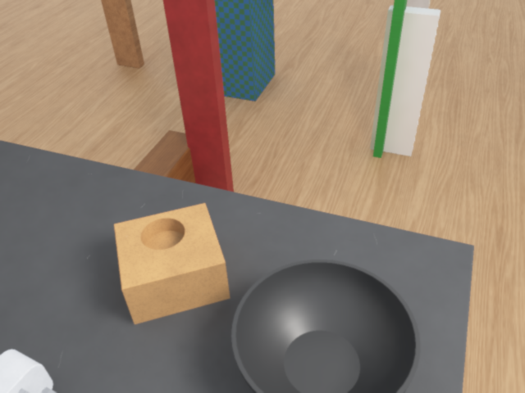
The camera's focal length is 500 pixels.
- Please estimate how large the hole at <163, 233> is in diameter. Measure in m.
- About 0.035m
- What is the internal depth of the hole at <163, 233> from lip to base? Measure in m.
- About 0.015m
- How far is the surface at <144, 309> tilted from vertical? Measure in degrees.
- About 0°
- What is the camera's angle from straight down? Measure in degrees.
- About 49°
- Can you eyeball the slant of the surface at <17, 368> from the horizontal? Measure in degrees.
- About 2°
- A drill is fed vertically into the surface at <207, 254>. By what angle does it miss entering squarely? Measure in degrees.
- About 0°
